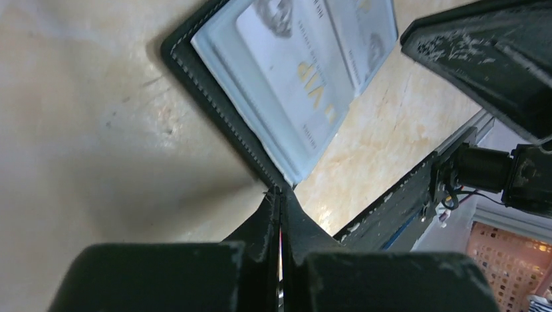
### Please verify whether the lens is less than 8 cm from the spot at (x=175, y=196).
No

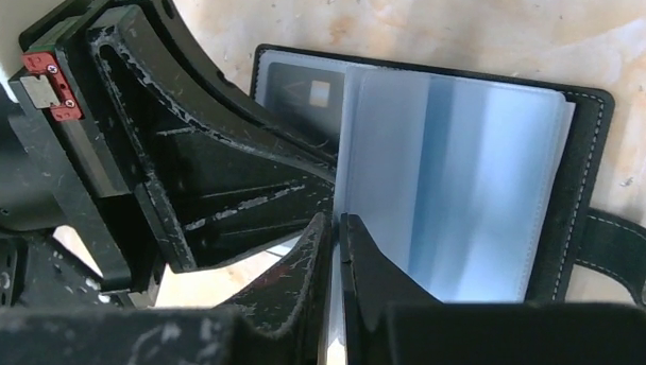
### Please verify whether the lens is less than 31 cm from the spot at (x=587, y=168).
Yes

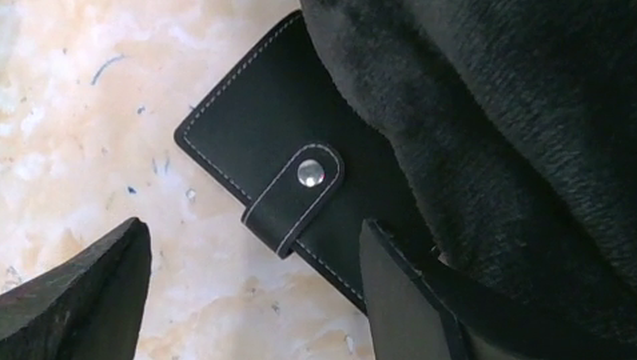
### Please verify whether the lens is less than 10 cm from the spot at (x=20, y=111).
No

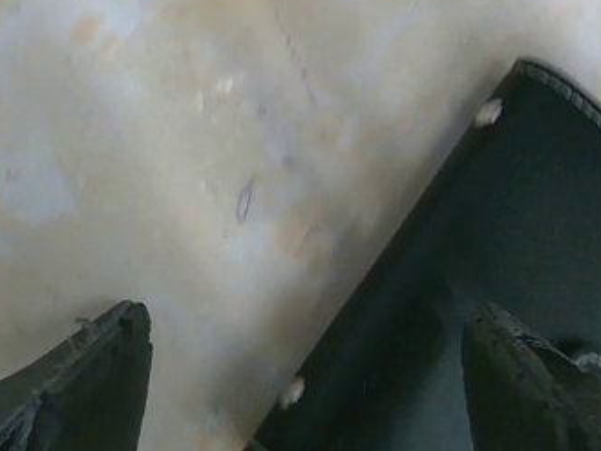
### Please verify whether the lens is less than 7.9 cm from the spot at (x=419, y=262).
No

